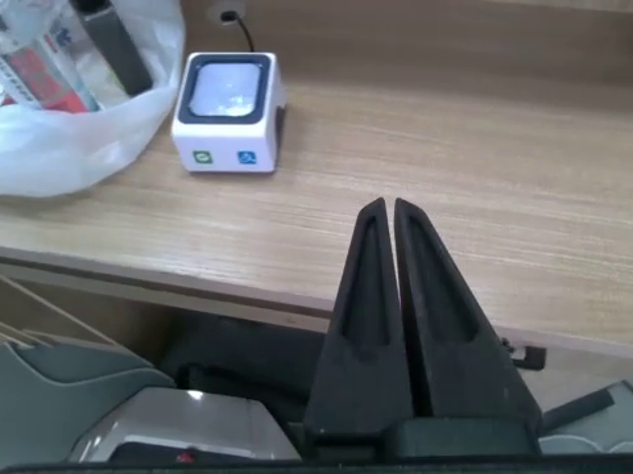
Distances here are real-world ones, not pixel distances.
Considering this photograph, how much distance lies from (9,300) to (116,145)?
75.4cm

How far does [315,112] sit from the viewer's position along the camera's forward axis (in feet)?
1.60

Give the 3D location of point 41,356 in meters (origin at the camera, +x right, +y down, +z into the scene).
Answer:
(-0.690, 0.301, 1.136)

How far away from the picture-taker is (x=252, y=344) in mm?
1092

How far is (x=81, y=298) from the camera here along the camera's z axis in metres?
0.81

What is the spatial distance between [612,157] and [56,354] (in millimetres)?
1258

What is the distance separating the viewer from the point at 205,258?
0.40 metres

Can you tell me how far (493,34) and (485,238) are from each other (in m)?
0.32

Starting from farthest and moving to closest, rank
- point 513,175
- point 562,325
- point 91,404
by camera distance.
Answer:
1. point 91,404
2. point 513,175
3. point 562,325

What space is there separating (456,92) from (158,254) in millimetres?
370

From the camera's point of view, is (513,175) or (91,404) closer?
(513,175)

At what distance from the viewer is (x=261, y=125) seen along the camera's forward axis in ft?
1.34

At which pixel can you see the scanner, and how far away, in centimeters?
(230, 112), 41.6 centimeters

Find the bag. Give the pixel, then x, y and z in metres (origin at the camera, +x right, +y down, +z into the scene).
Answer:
(37,124), at (-0.241, -0.098, 0.391)

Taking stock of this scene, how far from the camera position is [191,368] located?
3.534 feet

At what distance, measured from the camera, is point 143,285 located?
493 millimetres

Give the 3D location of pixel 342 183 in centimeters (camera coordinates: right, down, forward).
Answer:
(2.7, -5.4, 43.4)

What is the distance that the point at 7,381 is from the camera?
3.640ft

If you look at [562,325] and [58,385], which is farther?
[58,385]
